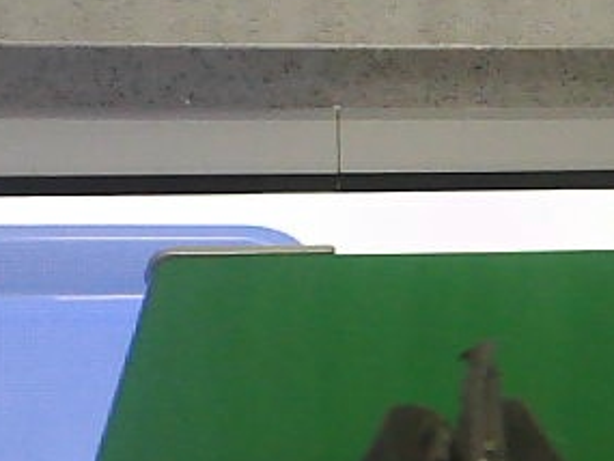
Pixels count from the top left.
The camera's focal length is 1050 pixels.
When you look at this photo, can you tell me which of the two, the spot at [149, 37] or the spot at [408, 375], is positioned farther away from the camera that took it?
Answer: the spot at [149, 37]
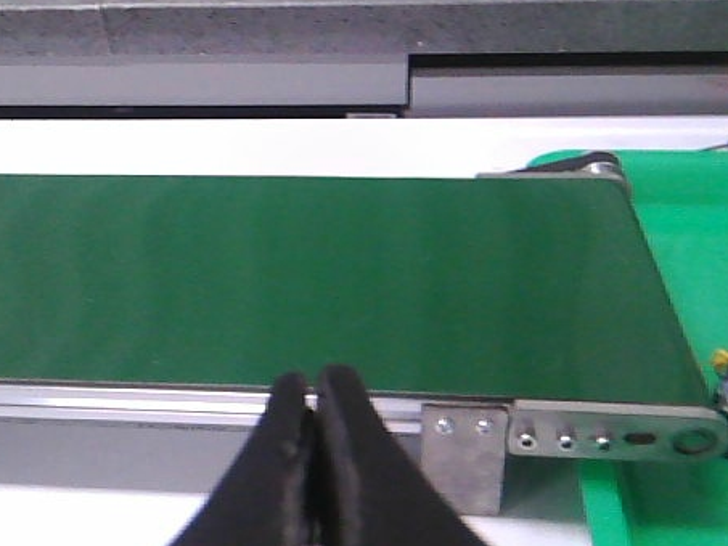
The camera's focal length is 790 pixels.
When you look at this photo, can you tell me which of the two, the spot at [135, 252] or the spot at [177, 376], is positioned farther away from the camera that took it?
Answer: the spot at [135, 252]
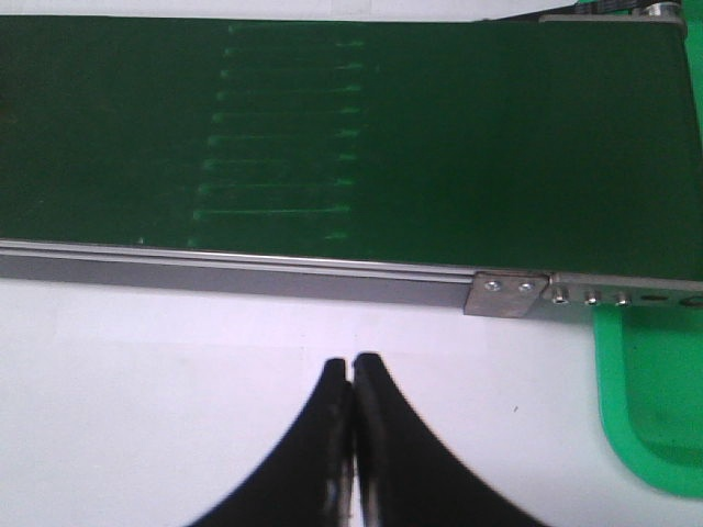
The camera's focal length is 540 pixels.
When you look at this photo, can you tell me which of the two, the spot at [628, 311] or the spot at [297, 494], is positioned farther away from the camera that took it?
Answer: the spot at [628, 311]
